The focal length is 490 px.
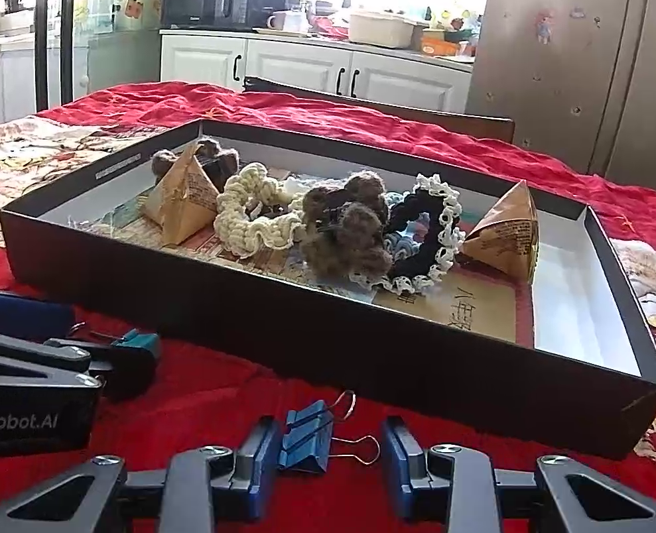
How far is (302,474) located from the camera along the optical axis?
14.7 cm

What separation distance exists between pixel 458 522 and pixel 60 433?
97mm

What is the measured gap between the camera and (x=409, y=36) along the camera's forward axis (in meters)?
1.80

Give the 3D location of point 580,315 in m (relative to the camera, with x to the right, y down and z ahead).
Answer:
(0.144, 0.026, 0.255)

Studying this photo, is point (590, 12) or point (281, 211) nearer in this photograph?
point (281, 211)

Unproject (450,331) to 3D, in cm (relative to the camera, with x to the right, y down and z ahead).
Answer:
(4.2, 2.2, 16.5)

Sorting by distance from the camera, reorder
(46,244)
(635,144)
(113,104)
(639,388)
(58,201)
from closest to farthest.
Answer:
(639,388) < (46,244) < (58,201) < (113,104) < (635,144)

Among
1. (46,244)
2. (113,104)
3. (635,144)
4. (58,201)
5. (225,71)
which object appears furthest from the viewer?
(225,71)

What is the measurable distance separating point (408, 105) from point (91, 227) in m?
1.63

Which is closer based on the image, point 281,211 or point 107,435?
point 107,435

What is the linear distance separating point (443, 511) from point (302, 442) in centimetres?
6.5

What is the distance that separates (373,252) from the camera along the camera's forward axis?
237 millimetres

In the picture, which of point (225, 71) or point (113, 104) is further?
point (225, 71)

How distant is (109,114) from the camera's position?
0.55 m

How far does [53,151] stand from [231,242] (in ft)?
0.95

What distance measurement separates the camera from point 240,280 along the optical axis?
0.18 meters

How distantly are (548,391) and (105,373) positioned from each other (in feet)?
0.51

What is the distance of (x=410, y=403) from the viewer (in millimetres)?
184

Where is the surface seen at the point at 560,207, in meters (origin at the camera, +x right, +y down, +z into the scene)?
(0.171, -0.046, 0.336)

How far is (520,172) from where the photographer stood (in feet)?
1.66

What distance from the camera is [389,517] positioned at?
0.14 meters

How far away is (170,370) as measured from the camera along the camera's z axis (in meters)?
0.19

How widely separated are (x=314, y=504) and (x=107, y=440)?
7.6cm
